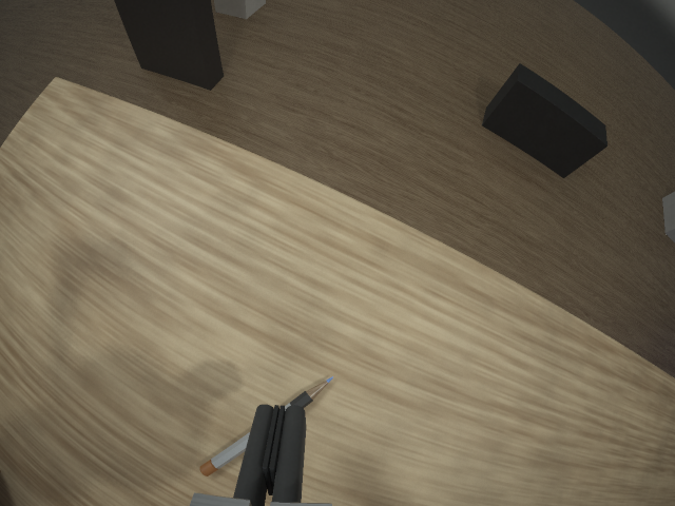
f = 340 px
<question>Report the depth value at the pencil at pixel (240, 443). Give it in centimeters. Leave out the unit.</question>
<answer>18.2</answer>
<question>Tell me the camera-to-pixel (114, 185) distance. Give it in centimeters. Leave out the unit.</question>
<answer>22.5</answer>
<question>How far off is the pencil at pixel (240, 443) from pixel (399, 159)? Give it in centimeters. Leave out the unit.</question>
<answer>132.7</answer>
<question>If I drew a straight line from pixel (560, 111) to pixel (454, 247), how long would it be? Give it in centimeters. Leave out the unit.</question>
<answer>80.3</answer>
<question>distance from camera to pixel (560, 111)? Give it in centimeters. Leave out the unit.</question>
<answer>116.5</answer>
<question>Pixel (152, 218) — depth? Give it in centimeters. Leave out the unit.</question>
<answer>22.2</answer>
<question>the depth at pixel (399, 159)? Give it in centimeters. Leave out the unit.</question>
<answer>136.4</answer>
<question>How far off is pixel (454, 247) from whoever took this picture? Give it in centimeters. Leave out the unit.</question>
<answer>128.3</answer>
